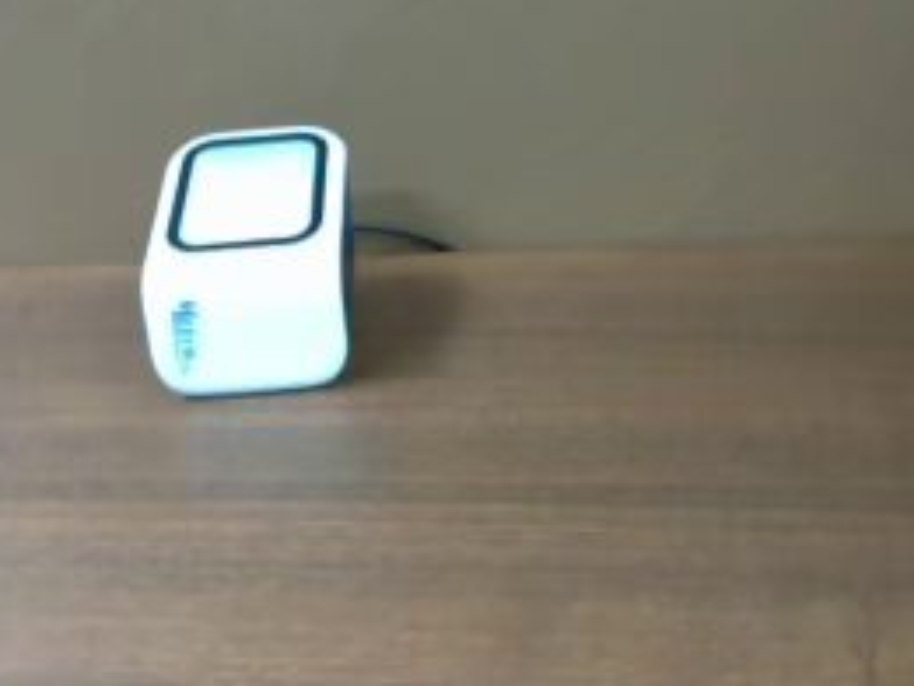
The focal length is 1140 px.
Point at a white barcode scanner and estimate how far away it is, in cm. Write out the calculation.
Location: (246, 267)
Edges: (145, 260), (348, 260)
Size in the image = 348 − 145 = 203 px
True size ≈ 9.2 cm
Distance = focal length × true size / size in the image = 1140 × 9.2 / 203 = 51.7 cm
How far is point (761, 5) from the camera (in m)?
0.573
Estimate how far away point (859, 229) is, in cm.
62.0
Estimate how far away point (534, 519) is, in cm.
42.2
